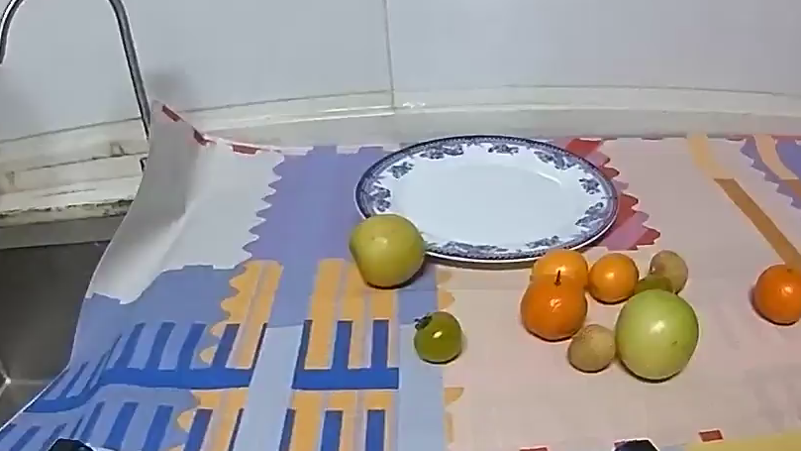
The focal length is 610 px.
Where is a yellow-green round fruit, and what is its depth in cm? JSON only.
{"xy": [384, 245], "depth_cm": 39.5}
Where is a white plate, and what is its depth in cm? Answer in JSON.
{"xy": [488, 200], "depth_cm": 50.2}
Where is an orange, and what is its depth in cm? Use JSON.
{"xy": [780, 293], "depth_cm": 32.4}
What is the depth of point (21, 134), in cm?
63.6
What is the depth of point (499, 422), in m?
0.31
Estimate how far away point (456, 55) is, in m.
0.56
